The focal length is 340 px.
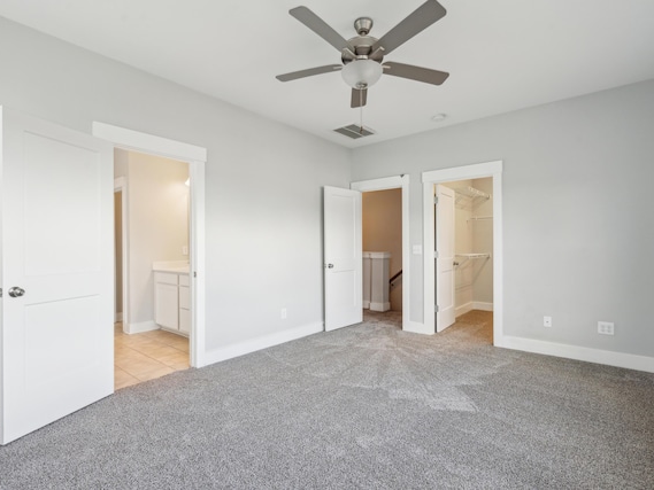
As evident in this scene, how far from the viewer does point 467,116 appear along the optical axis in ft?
13.5

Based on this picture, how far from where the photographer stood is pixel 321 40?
254 centimetres

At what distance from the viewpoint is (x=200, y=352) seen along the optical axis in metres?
3.37

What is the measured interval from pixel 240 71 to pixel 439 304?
3710mm

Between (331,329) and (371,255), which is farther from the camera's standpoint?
(371,255)

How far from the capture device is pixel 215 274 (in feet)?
11.6

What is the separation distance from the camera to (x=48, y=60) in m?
2.47

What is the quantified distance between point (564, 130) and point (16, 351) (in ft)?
16.6

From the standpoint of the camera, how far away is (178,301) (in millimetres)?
4367

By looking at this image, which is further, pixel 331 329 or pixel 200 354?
pixel 331 329

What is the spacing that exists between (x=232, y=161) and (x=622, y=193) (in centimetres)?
392

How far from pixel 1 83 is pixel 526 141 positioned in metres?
4.69

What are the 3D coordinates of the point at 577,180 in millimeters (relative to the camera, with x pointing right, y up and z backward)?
(2586, 664, -3598)

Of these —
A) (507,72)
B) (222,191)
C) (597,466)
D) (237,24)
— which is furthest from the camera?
(222,191)

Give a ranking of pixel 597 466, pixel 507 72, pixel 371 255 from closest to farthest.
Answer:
pixel 597 466 < pixel 507 72 < pixel 371 255

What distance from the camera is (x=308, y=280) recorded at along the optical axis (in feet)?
15.3

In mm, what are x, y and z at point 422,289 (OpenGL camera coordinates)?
(1288, -609, -4688)

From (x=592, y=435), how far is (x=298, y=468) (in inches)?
72.5

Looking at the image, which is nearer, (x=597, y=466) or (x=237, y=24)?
(x=597, y=466)

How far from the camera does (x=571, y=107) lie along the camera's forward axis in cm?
361

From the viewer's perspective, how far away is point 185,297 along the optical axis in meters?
4.26

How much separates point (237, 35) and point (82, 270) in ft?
6.77

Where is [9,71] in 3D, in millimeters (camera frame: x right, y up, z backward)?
(-2152, 1175, -2309)
